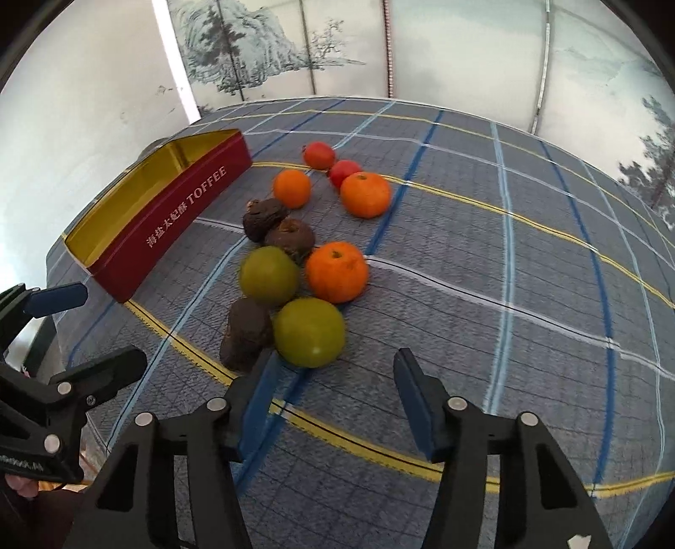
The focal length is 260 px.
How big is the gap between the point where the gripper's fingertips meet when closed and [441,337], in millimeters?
62

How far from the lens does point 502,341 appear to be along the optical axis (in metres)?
0.133

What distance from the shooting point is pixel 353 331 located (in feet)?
0.488

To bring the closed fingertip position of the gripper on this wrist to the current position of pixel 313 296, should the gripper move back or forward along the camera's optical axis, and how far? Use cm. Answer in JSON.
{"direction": "forward", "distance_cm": 3.6}

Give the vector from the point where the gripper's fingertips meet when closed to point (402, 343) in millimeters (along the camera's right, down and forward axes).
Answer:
(37, -5, 12)

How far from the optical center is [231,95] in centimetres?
116.2

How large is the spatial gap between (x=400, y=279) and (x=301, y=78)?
1285mm

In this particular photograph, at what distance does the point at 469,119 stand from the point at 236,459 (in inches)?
21.81

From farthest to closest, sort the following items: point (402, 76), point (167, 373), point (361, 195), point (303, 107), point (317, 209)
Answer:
point (402, 76)
point (303, 107)
point (317, 209)
point (361, 195)
point (167, 373)

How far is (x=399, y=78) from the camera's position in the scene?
63.5 centimetres

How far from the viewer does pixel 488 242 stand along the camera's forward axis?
7.09 inches

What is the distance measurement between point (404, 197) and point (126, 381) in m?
0.242

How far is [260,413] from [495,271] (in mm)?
174

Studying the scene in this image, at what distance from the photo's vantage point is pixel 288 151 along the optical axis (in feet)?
1.002

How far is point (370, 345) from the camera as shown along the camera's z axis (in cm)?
14.2

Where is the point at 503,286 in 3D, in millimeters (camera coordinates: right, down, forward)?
(119, -1, 156)

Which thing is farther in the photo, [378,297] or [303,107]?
[303,107]

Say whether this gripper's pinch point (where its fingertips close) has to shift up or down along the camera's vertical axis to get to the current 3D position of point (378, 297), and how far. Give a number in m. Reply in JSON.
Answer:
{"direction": "up", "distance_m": 0.030}

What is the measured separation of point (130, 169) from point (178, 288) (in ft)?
1.725

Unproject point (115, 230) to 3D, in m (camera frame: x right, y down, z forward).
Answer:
(-0.313, -0.081, 0.266)

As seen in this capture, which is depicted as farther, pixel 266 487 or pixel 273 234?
pixel 273 234

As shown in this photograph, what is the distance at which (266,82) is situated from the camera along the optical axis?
1.024m

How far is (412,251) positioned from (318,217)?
85 mm

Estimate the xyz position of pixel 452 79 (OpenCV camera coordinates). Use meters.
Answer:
(0.365, -0.647, 0.551)

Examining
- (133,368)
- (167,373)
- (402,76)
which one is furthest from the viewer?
(402,76)

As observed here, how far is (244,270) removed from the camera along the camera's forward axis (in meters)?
0.148

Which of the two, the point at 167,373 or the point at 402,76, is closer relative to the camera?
the point at 167,373
